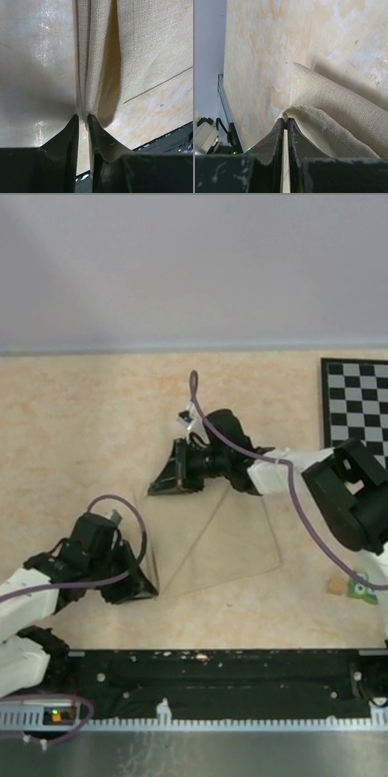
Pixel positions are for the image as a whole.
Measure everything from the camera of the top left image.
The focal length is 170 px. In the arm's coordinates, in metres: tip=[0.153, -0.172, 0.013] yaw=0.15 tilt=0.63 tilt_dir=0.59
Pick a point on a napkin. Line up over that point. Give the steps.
Napkin: at (159, 40)
Going straight down, the gripper lands at: (80, 116)
Gap right in the picture ≈ 0.080 m
Gap up in the picture ≈ 0.055 m
Picture right, in the arm's axes = (cos(yaw), sin(yaw)) = (cos(0.15), sin(0.15)) = (0.989, 0.149)
Picture up, in the arm's axes = (-sin(yaw), cos(yaw)) = (-0.149, 0.989)
Move = gap right × picture right + gap up × picture up = 0.080 × (0.989, 0.149) + 0.055 × (-0.149, 0.989) = (0.071, 0.066) m
Target = tip + move = (0.153, -0.172) + (0.071, 0.066) = (0.224, -0.106) m
Length of the move = √(0.071² + 0.066²) = 0.097 m
Lined up before moving (within 0.02 m)? 0.097 ≥ 0.02, so no
